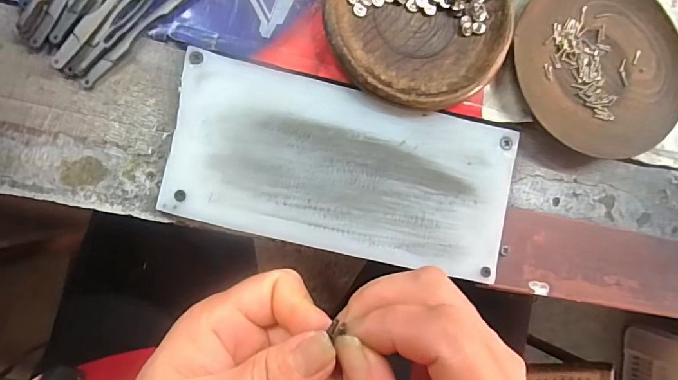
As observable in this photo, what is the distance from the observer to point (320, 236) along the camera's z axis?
0.247 metres

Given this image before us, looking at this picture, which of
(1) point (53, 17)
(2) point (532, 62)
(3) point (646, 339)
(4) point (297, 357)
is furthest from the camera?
(3) point (646, 339)

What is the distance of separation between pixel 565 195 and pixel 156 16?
0.884 ft

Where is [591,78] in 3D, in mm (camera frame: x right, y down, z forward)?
(161, -71, 286)

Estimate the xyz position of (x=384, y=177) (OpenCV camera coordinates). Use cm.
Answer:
(2.6, -0.8, 25.4)

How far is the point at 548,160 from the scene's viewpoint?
286mm

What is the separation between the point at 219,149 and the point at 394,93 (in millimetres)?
102

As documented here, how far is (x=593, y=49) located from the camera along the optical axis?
0.287 metres

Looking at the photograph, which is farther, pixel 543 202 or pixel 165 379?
pixel 543 202

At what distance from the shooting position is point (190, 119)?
235 millimetres

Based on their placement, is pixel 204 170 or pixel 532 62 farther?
pixel 532 62

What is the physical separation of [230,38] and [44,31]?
0.097m

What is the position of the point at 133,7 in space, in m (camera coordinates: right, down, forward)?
(-0.113, -0.100, 0.234)

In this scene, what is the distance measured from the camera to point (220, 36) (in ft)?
0.807

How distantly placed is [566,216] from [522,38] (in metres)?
0.114

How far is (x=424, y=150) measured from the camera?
0.850 feet

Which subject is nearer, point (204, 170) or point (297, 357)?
point (297, 357)

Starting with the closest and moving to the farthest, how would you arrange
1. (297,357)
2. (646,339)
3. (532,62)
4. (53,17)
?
1. (297,357)
2. (53,17)
3. (532,62)
4. (646,339)

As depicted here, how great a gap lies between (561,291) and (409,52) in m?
0.174

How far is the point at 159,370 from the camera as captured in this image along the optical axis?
0.564 feet

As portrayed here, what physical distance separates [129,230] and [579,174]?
346mm

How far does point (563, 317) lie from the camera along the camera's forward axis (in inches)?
40.78

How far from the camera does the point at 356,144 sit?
0.827ft
